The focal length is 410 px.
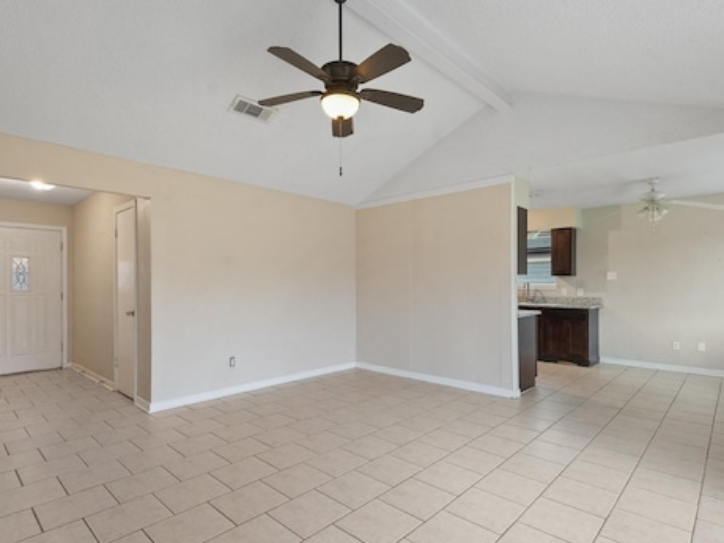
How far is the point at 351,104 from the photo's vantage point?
244cm

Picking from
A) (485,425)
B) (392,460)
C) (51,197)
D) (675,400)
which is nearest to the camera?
(392,460)

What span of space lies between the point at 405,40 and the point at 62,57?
2.30 metres

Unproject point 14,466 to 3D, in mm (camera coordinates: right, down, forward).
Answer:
(-2394, 1354, 2798)

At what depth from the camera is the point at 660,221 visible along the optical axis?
222 inches

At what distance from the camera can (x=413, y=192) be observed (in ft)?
17.4

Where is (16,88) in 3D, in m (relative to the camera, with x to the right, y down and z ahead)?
(-2.39, -1.26, 2.90)

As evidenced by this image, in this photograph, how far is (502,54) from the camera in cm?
316

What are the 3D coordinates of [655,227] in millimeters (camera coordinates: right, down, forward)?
(4140, -608, 5681)

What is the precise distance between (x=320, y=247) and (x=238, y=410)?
95.4 inches

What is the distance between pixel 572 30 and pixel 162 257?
12.7ft

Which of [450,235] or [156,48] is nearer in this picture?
[156,48]

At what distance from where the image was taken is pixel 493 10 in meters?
2.54

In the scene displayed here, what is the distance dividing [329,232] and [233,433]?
3.10m

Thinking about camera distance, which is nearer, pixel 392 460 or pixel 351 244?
pixel 392 460

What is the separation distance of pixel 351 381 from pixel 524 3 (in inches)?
164

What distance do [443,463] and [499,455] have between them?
0.45 meters

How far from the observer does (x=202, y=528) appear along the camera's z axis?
81.0 inches

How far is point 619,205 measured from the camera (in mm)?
6005

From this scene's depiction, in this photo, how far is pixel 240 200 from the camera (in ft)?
15.5

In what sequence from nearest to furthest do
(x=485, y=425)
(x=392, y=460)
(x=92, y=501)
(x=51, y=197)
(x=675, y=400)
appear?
1. (x=92, y=501)
2. (x=392, y=460)
3. (x=485, y=425)
4. (x=675, y=400)
5. (x=51, y=197)

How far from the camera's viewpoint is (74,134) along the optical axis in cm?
341

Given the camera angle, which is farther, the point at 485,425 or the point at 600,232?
the point at 600,232
